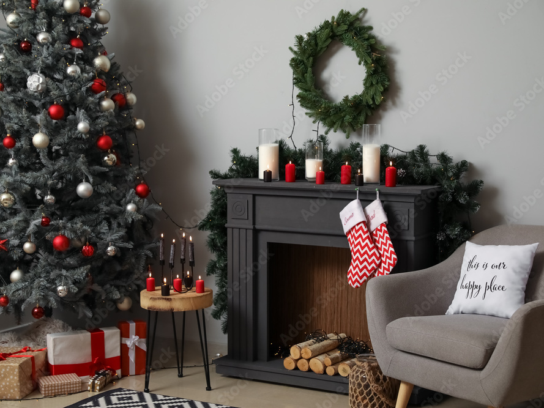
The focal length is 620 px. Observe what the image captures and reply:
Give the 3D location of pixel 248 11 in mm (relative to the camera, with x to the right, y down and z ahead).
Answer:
(-145, -1169, 3794)

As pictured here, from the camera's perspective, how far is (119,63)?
4.16 m

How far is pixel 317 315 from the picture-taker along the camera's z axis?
3684mm

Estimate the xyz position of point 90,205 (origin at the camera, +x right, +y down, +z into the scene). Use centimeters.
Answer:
(-103, 1, 353)

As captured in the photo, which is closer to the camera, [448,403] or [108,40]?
[448,403]

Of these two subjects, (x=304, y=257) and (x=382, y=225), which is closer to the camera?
(x=382, y=225)

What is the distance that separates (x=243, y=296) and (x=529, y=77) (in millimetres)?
1864

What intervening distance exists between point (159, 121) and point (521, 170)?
7.38ft

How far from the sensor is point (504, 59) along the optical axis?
3169mm

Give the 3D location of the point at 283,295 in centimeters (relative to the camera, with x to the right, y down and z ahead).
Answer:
(7, 55, 377)

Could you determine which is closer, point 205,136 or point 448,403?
point 448,403

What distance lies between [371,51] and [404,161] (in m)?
0.64

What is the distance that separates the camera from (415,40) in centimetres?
335

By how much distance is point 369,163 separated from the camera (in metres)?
3.18

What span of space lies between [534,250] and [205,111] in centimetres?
214

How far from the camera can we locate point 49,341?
10.9 ft

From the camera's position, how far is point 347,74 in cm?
353

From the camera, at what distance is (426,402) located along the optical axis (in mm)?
3031

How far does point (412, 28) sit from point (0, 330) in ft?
10.4

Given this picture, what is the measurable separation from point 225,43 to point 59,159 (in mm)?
1258

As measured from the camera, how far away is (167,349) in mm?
3983

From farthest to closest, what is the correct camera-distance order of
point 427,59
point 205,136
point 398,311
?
1. point 205,136
2. point 427,59
3. point 398,311

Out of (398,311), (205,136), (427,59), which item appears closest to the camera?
(398,311)
